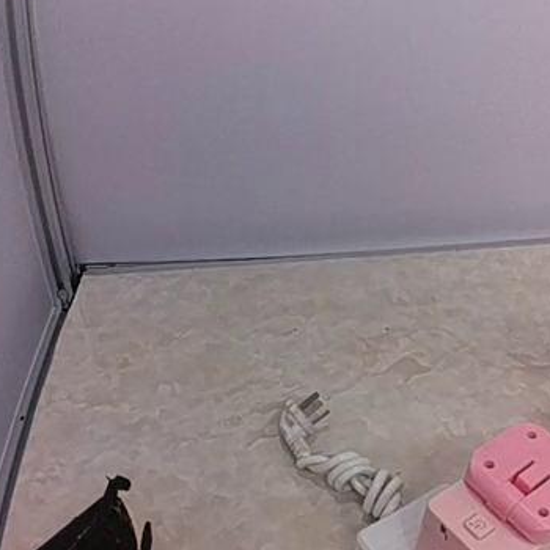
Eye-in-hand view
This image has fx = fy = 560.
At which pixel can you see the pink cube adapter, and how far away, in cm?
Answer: (509, 503), 25.3 cm
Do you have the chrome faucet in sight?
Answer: No
